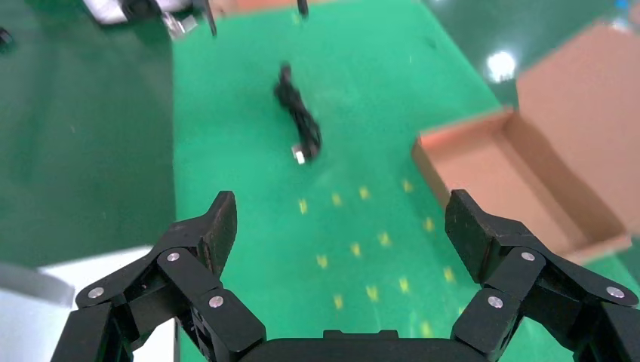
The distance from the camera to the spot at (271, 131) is five hundred seventy-eight millimetres.
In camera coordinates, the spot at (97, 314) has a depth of seventy-eight millimetres.
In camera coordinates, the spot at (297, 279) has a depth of four hundred thirty-seven millimetres.
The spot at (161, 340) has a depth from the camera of three hundred eighty-six millimetres.
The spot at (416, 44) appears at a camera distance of seven hundred twenty-six millimetres.
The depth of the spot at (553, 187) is five hundred one millimetres.
